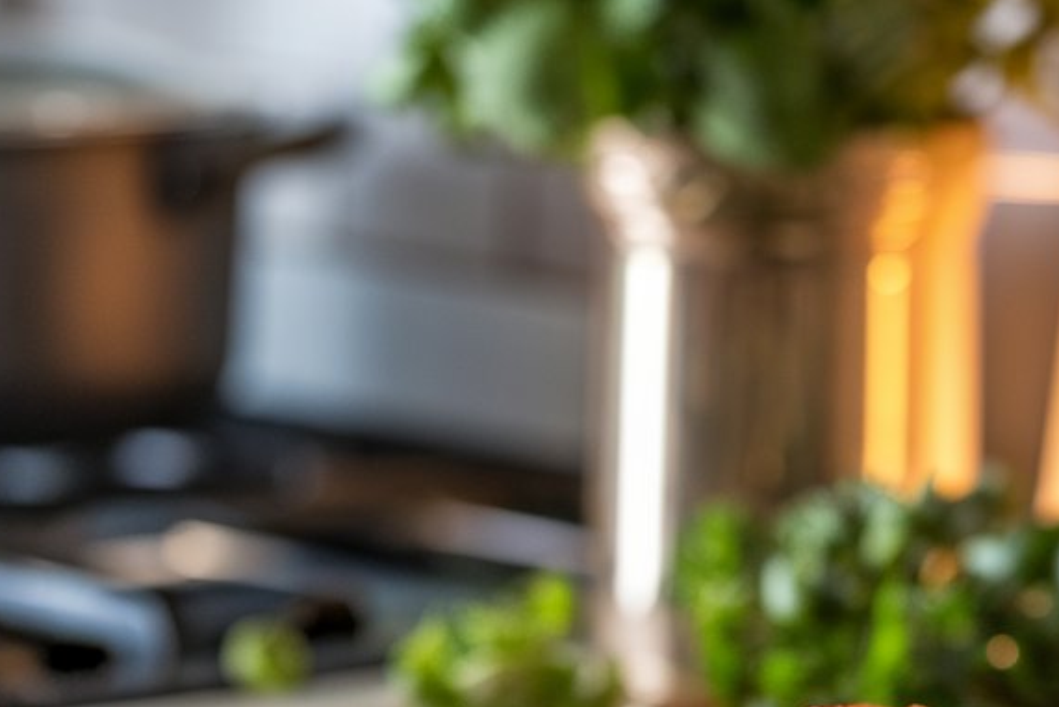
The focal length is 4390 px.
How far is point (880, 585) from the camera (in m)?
1.026
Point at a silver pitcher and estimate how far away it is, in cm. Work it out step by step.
Position in the image: (768, 347)
Opposite edges: (603, 609), (959, 125)
Span in pixels = √((959 − 603)² + (609 − 125)²) = 601 px
Physical span ≈ 16.3 cm
Depth = focal length × physical span ÷ span in pixels = 4390 × 16.3 ÷ 601 = 119.1 cm
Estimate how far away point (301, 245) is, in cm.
159.1
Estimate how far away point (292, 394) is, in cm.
160.1
